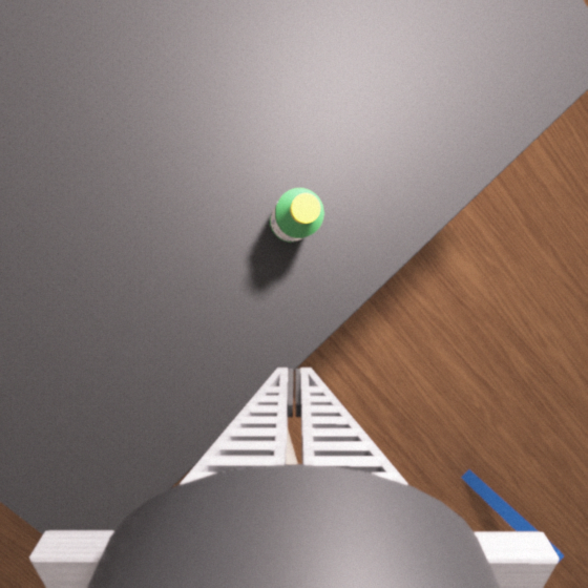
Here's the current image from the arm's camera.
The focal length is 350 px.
Relative to the camera, is the bottle at pixel column 296, row 215 farther off than the spot at column 383, row 404? Write 1 for yes and 0 for no. Answer: 0
How far off is the spot at column 492, row 424 from whoever took this picture? Answer: The estimated depth of the spot at column 492, row 424 from the camera is 165.5 cm.
Okay, how far behind the spot at column 375, row 8 does the spot at column 345, row 368 sit? Answer: From the camera, the spot at column 345, row 368 is more distant than the spot at column 375, row 8 by 103.5 cm.
Let me know the depth of the spot at column 333, row 126. Answer: The range from the camera to the spot at column 333, row 126 is 49.0 cm.
distance camera the spot at column 222, row 364 Answer: The spot at column 222, row 364 is at a depth of 49.5 cm.
